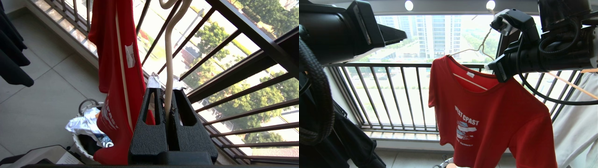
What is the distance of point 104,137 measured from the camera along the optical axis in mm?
899

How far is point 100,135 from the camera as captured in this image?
90.5 centimetres

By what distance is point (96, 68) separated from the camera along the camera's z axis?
56.09 inches

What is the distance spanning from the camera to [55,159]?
0.854 meters

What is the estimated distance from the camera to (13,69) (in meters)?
0.676
